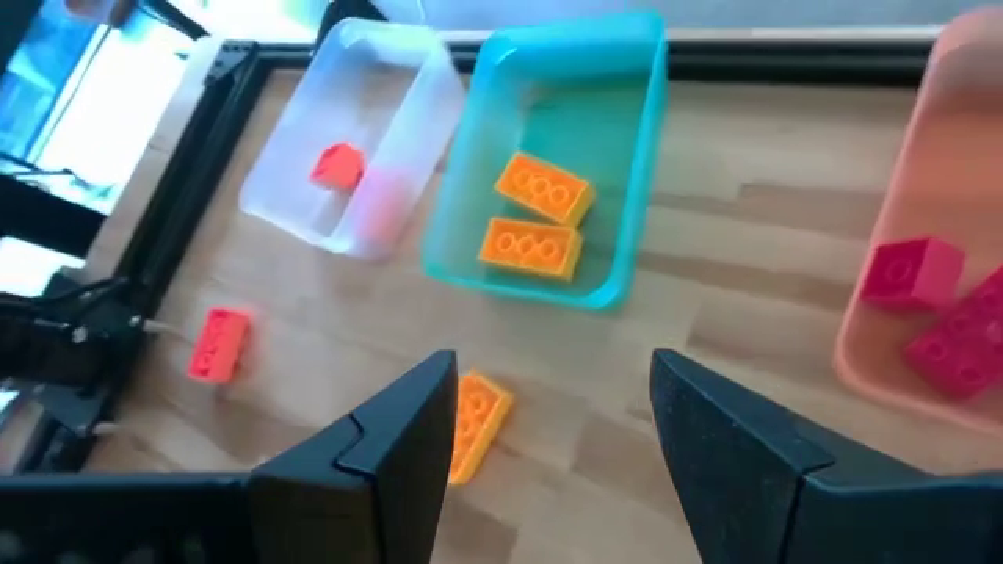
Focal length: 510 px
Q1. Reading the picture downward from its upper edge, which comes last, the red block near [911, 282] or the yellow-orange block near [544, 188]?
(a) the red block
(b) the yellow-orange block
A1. a

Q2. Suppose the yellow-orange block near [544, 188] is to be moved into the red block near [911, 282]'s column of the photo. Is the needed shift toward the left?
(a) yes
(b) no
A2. b

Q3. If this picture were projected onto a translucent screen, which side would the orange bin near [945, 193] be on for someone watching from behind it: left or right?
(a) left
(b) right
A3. a

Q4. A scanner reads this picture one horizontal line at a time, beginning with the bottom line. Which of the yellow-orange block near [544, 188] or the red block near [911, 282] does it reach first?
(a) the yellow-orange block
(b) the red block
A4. b

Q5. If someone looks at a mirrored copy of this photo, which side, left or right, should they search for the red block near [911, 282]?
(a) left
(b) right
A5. a

